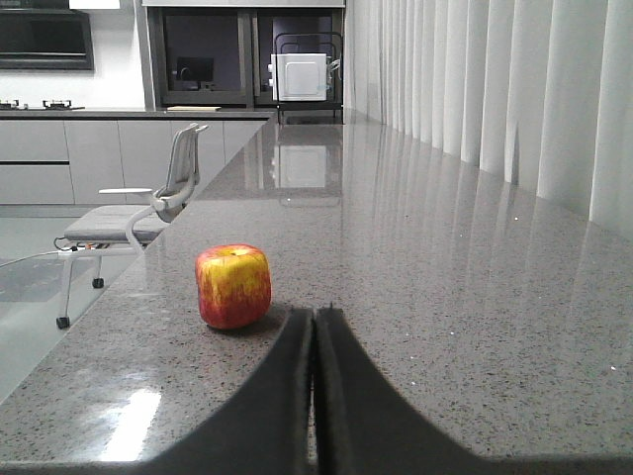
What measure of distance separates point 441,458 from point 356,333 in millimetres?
358

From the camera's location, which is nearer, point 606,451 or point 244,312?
point 606,451

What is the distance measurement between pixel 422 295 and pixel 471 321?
0.209 ft

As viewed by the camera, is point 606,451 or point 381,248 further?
point 381,248

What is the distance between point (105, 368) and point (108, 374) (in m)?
0.01

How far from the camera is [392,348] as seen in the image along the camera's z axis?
0.40m

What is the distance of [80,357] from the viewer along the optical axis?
386 millimetres

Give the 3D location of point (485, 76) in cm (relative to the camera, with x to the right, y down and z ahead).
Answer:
(42.7, -36.7, 124.6)

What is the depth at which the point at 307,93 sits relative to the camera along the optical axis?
2.88m

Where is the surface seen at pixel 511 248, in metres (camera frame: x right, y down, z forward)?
(0.253, 0.036, 0.636)

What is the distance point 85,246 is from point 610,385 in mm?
2378

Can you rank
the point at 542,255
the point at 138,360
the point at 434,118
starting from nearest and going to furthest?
1. the point at 138,360
2. the point at 542,255
3. the point at 434,118

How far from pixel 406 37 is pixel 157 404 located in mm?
1950

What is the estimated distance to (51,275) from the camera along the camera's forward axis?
9.482ft

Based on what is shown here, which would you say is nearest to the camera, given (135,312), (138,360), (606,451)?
(606,451)

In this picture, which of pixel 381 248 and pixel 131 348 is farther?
pixel 381 248

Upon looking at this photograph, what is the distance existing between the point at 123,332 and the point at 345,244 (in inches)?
12.59

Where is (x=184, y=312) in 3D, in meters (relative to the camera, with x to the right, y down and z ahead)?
(-0.124, 0.085, 0.459)

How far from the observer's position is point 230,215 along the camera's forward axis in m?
0.82

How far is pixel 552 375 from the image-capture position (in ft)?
1.19

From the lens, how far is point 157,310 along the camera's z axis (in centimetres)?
46.5

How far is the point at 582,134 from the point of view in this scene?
0.85 meters

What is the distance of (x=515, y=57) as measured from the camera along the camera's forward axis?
41.25 inches
